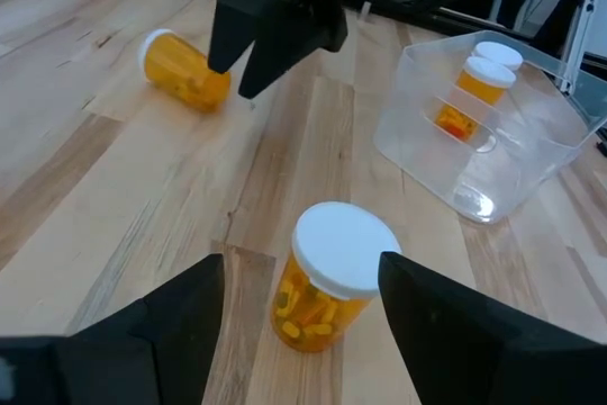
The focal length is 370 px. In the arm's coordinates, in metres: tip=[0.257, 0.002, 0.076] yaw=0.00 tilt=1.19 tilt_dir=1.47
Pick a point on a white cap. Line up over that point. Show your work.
White cap: pixel (343, 236)
Spot straight below the gripper: (249, 388)
Offset right in the image ≈ 0.025 m
Offset up in the image ≈ 0.038 m
Image right, in the arm's axes = (cos(yaw), sin(yaw)) = (cos(0.00), sin(0.00)) = (1.000, 0.000)
Image up, in the arm's axes = (-sin(yaw), cos(yaw)) = (0.000, 1.000)
Move = offset right × image right + offset up × image up = 0.025 × (1.000, 0.000) + 0.038 × (0.000, 1.000) = (0.025, 0.038) m
New position = tip + move = (0.257, 0.002) + (0.025, 0.038) = (0.282, 0.040) m
Length of the move = √(0.025² + 0.038²) = 0.045 m
Lined up already (within 0.02 m)? 0.045 ≥ 0.02, so no
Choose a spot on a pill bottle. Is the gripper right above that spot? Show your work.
Pill bottle: pixel (328, 288)
Spot straight below the gripper: (249, 388)
Offset right in the image ≈ 0.019 m
Offset up in the image ≈ 0.015 m
Image right, in the arm's axes = (cos(yaw), sin(yaw)) = (cos(0.00), sin(0.00)) = (1.000, 0.000)
Image up, in the arm's axes = (-sin(yaw), cos(yaw)) = (0.000, 1.000)
Move = offset right × image right + offset up × image up = 0.019 × (1.000, 0.000) + 0.015 × (0.000, 1.000) = (0.019, 0.015) m
New position = tip + move = (0.257, 0.002) + (0.019, 0.015) = (0.276, 0.017) m
Length of the move = √(0.019² + 0.015²) = 0.024 m
Lined up (within 0.02 m)? 0.024 ≥ 0.02, so no
